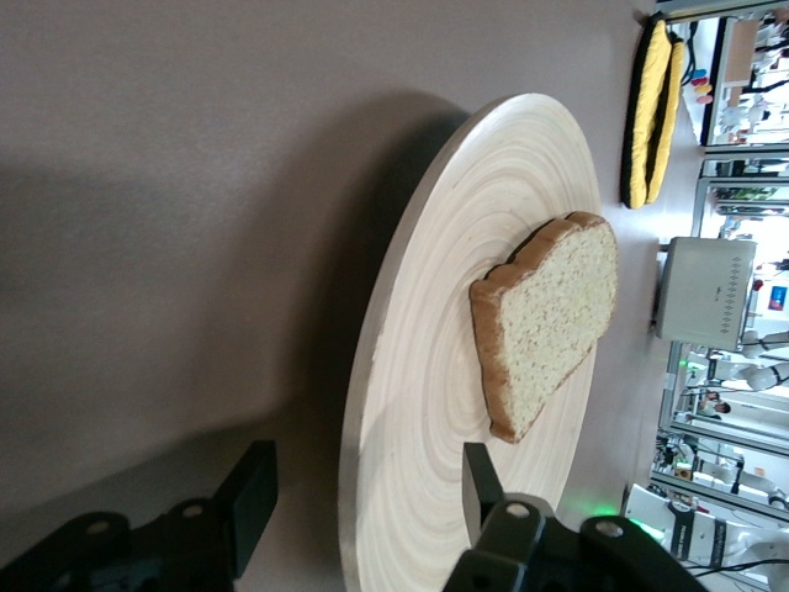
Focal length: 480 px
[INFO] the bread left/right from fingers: 100 mm right
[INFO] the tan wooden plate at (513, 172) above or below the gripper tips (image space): Above
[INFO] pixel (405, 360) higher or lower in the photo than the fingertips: Higher
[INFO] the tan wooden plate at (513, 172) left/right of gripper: Right
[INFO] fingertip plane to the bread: 136 mm
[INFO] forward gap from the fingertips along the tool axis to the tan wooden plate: 99 mm
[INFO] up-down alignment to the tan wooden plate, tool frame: 122 mm up
